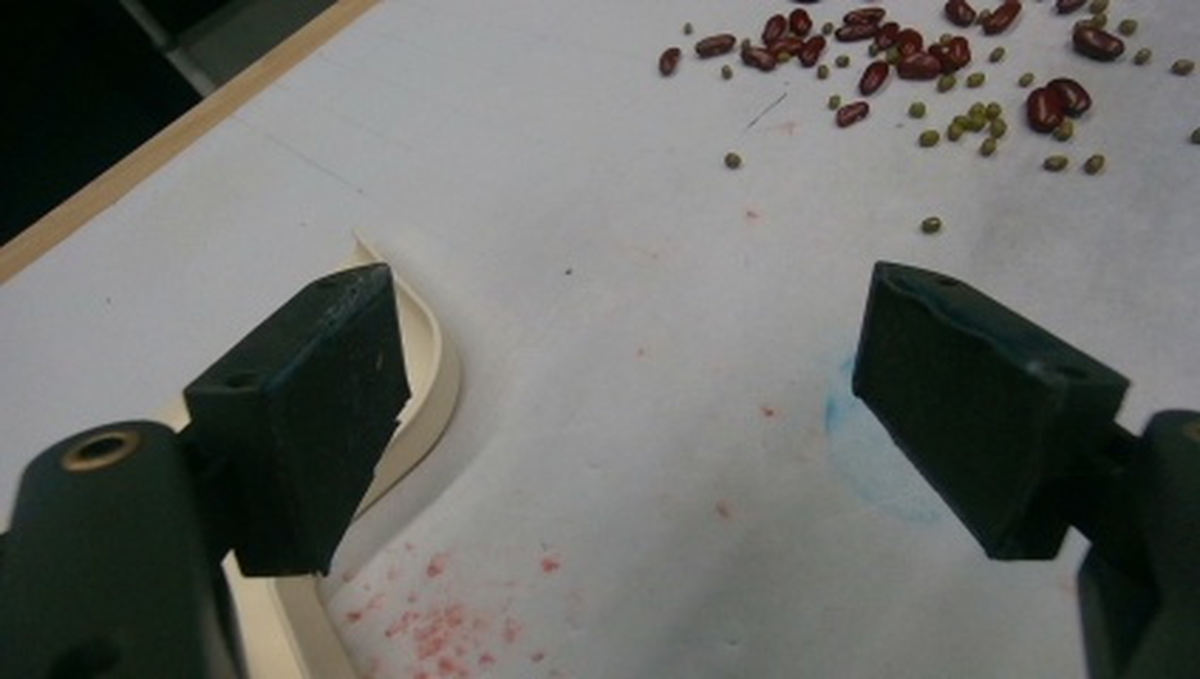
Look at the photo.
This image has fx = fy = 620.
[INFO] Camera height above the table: 150 mm
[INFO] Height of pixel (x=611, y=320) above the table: 0 mm
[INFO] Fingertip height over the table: 66 mm
